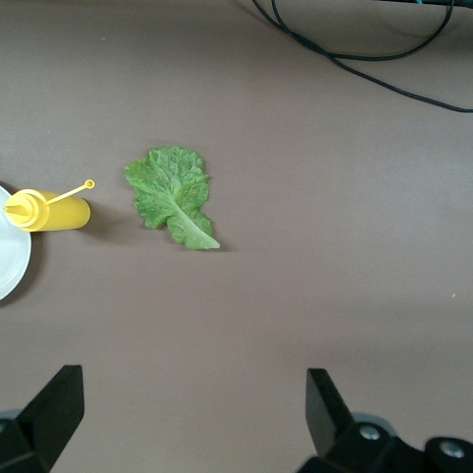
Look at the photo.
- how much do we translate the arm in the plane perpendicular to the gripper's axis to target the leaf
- You'd go 6.3 cm left and 9.8 cm up.
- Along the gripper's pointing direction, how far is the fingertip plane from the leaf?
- Looks like 39.5 cm.
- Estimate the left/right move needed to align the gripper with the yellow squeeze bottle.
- Should be 19.1 cm left.
